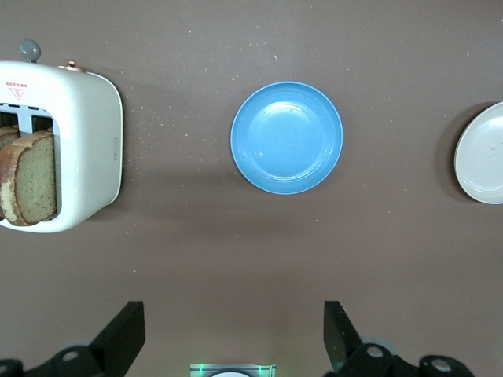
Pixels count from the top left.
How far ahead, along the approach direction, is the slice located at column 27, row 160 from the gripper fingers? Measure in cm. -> 18.4 centimetres more.
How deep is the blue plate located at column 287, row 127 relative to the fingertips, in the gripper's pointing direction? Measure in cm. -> The blue plate located at column 287, row 127: 39.8 centimetres.
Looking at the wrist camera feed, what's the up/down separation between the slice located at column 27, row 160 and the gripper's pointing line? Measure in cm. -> Approximately 8.2 centimetres up.
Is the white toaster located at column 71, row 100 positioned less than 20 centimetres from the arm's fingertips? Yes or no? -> No.
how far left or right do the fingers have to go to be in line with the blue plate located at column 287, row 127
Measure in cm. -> Estimate: 6.9 centimetres to the right.
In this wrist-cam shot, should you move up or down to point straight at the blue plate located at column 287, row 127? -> Up.
